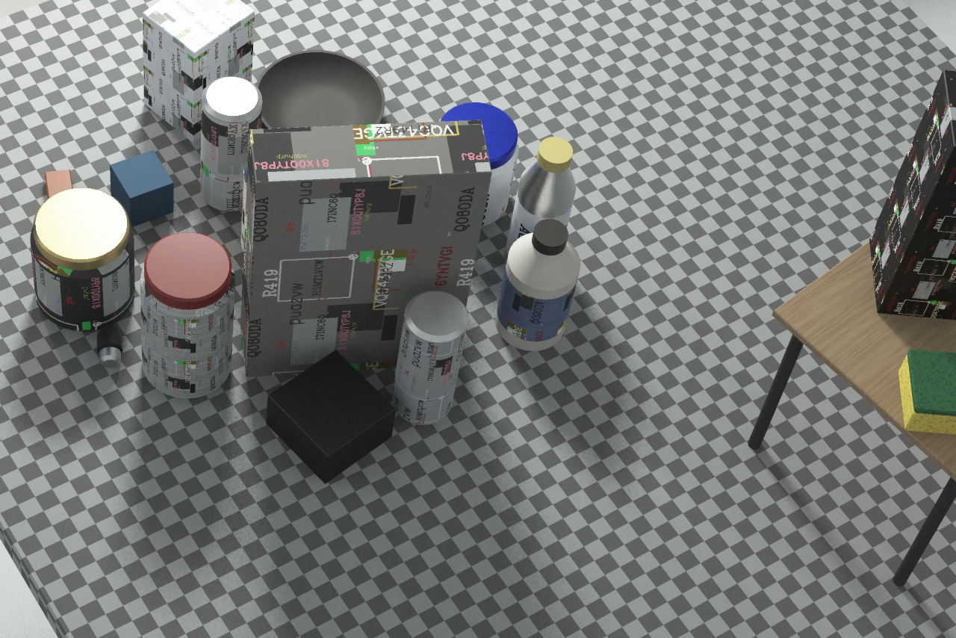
[request] How far off is the jar at x=187, y=314 from whoever took this picture (m)? No need to be exact. Just the number.
[reply] 1.7
[request] How far back from the lens is the spot at pixel x=298, y=158 (m)? No need to be exact. Just the number.
[reply] 1.7
[request] What distance separates the can at x=227, y=139 from the jar at x=187, y=314 (m)? No need to be exact. Just the number.
[reply] 0.2
[request] please estimate depth for the box at x=193, y=55
Measure in m. No need to be exact. Just the number.
[reply] 1.9
[request] camera distance: the spot at pixel x=162, y=57 less than the spot at pixel x=923, y=178?
[reply] No.
[request] How far into the scene is the can at x=227, y=139, counting from the camera (m)? No need to be exact. Just the number.
[reply] 1.9
[request] Camera-to-spot at pixel x=28, y=540 range (m)? No need to be exact. Just the number.
[reply] 1.7
[request] If I'm looking through this camera, how far away is the spot at pixel x=759, y=286 (m)? No need to be exact. Just the number.
[reply] 2.0
